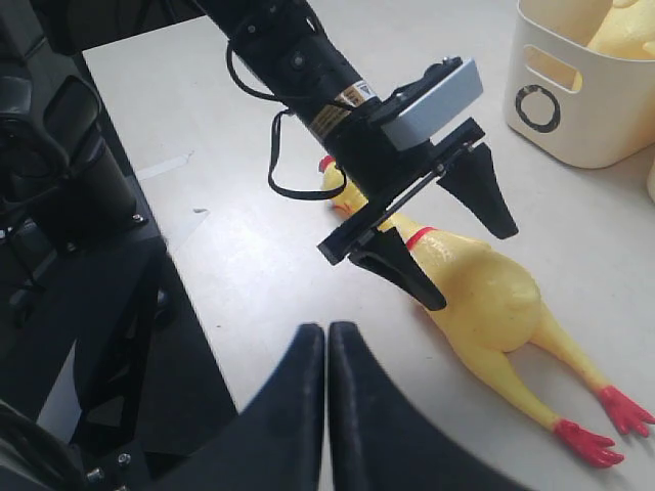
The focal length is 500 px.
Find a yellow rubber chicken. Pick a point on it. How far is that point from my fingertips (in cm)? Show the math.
Where the fingertips would meet: pixel (323, 358), depth ≈ 12.0 cm
Yellow rubber chicken: pixel (496, 312), depth ≈ 38.6 cm
Forward = object depth − fingertip depth = 38.6 − 12.0 = 26.6 cm
Right of the fingertips ≈ 13.1 cm
Down from the fingertips ≈ 3.5 cm
Distance = √(forward² + right² + down²) = √(26.6² + 13.1² + 3.5²) = 29.9 cm
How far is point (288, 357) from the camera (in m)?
0.097
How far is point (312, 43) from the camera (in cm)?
32.6
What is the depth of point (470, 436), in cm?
39.0
